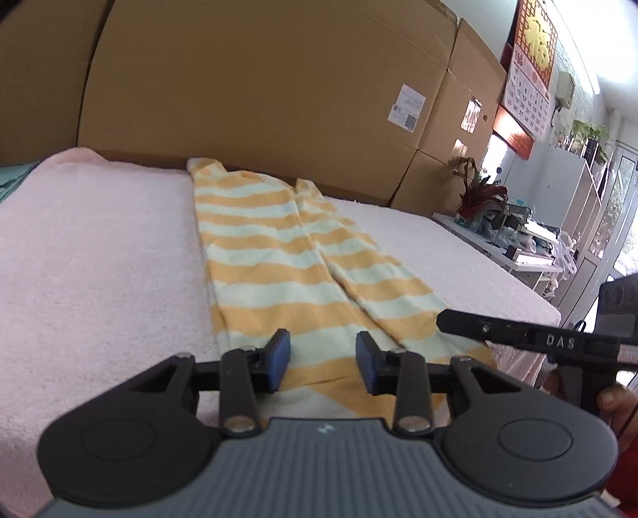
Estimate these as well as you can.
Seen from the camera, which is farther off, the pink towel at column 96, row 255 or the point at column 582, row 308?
The point at column 582, row 308
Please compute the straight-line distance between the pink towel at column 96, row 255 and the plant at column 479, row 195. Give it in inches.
31.3 in
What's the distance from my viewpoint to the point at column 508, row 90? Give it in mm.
683 mm
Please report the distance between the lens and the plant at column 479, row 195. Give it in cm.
69.8 cm
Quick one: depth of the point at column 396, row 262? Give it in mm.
324 mm
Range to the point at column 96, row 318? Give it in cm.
13.3 cm
